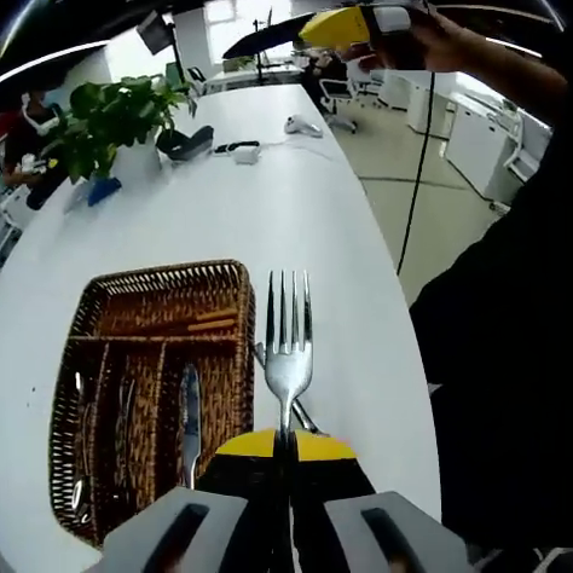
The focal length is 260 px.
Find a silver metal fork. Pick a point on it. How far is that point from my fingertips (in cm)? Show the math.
Where the fingertips would meet: pixel (283, 405), depth ≈ 12.4 cm
Silver metal fork: pixel (290, 360), depth ≈ 13.5 cm
Forward = object depth - fingertip depth = 13.5 - 12.4 = 1.1 cm
Right of the fingertips ≈ 0.4 cm
Down from the fingertips ≈ -2.2 cm
Total distance = √(forward² + right² + down²) = √(1.1² + 0.4² + (-2.2)²) = 2.5 cm
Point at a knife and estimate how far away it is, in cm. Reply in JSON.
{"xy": [191, 385], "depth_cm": 25.3}
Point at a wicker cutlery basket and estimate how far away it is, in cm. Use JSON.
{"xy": [116, 434], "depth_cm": 22.4}
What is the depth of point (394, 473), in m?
0.203
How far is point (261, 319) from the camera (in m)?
0.304
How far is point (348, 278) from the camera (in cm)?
32.9
